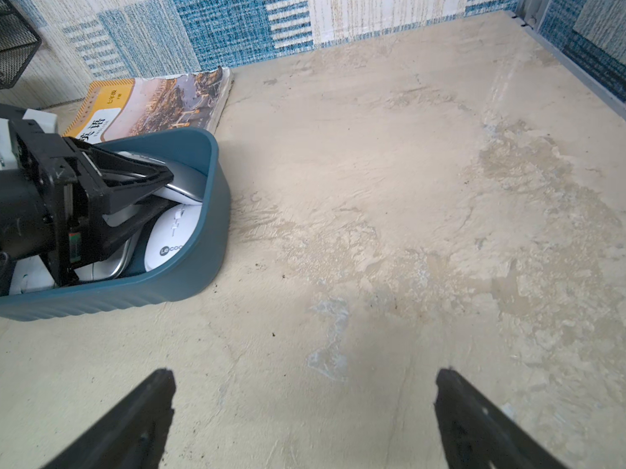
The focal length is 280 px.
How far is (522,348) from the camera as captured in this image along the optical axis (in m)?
0.200

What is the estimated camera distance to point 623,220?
0.238 meters

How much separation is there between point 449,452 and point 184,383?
0.645 feet

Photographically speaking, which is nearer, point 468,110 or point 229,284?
point 229,284

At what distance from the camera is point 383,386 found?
199mm

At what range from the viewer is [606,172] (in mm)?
263

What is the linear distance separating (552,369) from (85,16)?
2.343 feet

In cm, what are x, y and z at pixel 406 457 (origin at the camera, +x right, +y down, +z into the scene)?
(5.7, 12.7, 17.8)

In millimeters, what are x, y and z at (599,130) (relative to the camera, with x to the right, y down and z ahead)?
(289, -98, 291)

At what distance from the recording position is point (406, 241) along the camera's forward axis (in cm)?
25.6

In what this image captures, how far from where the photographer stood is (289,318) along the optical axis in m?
0.234

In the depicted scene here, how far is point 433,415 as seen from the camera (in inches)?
7.36

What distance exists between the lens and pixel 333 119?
1.194 feet

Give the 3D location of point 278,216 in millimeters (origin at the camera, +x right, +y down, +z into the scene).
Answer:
(-37, -18, 291)

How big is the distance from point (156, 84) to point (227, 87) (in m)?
0.132

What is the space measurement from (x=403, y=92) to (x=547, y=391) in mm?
329

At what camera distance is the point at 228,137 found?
375mm

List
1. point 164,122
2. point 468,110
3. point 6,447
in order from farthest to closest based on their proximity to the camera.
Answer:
point 164,122, point 468,110, point 6,447

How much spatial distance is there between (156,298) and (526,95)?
44.6cm

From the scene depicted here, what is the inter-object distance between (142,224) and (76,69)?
0.454 meters

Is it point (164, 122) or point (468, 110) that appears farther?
point (164, 122)

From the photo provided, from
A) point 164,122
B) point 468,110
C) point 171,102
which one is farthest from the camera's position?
point 171,102

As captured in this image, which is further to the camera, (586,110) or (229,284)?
(586,110)
